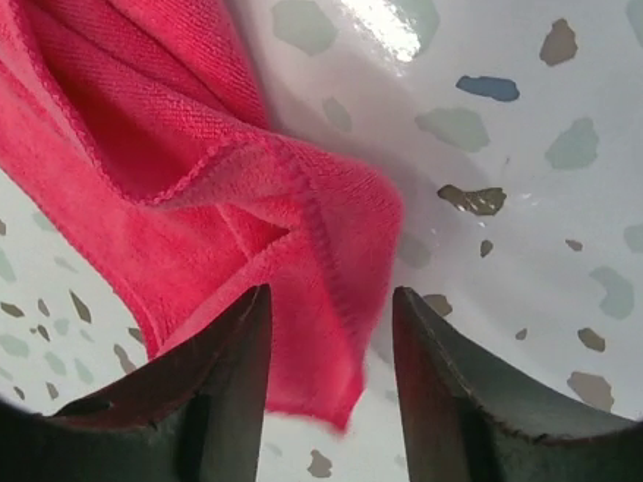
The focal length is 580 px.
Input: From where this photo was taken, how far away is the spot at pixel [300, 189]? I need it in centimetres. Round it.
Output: It's roughly 15 cm from the lens.
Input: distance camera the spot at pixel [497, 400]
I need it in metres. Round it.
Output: 0.08 m, roughly.
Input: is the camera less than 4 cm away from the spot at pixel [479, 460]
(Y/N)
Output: N
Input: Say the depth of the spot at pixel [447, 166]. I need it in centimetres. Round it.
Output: Maybe 17 cm.
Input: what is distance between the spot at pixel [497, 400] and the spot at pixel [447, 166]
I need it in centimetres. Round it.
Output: 10 cm
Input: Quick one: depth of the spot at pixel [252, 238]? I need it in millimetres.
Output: It's roughly 186 mm from the lens.
